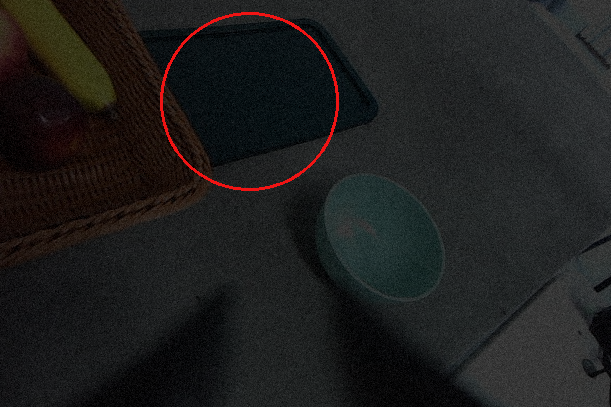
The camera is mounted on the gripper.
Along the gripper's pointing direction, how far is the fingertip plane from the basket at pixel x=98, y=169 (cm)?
25.4
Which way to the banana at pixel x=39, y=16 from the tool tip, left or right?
left
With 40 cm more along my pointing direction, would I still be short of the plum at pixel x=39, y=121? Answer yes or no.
No.
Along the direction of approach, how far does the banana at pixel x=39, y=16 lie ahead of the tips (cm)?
29.4
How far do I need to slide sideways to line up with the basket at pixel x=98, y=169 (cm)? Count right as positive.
-14.8
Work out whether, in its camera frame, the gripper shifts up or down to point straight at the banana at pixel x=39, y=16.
up
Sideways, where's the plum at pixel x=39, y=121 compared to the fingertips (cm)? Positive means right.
-16.2
